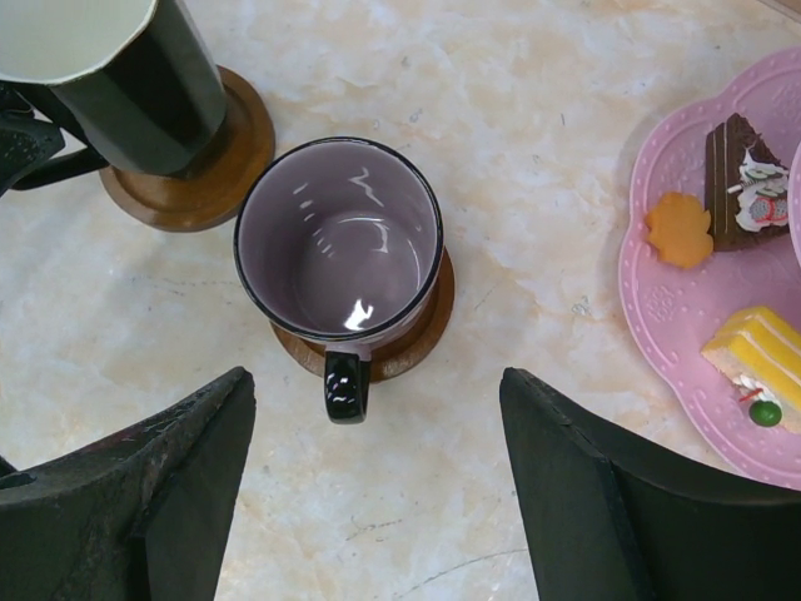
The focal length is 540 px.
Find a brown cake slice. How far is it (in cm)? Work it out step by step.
Pixel: (739, 149)
Edges: (746, 119), (746, 247)
Size in the image = 247 - 119 = 128 px
Actual size ≈ 6.9 cm
Depth = focal length * actual size / size in the image = 540 * 6.9 / 128 = 29.1 cm
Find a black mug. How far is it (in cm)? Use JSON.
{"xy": [104, 61], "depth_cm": 20.1}
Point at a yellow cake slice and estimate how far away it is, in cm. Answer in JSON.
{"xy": [760, 353], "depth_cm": 27.4}
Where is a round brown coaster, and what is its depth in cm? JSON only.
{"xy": [182, 205], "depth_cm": 32.4}
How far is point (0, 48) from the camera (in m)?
0.203
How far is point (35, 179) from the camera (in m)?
0.252
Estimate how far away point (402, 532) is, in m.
0.296
